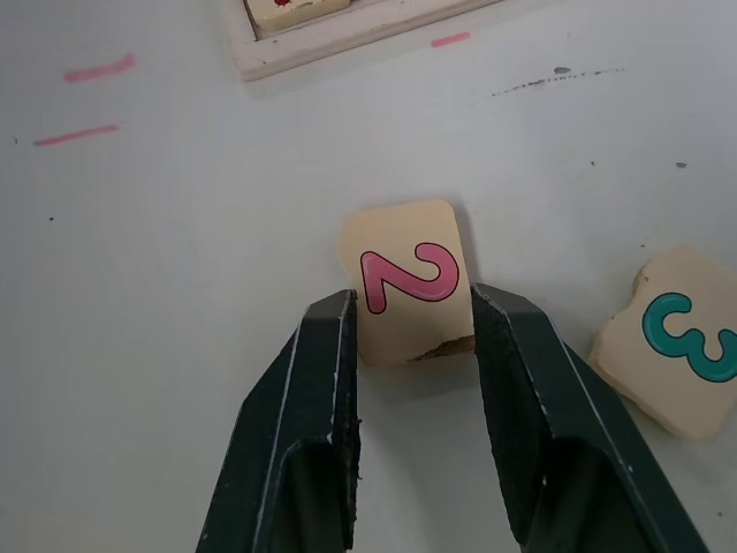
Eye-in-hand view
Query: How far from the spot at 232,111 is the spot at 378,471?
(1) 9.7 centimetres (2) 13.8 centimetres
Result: 1
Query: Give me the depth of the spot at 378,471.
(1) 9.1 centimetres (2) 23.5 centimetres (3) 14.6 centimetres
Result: 1
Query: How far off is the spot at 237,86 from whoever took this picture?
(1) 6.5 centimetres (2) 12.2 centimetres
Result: 2
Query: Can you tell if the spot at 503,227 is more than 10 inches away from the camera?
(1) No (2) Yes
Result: 1
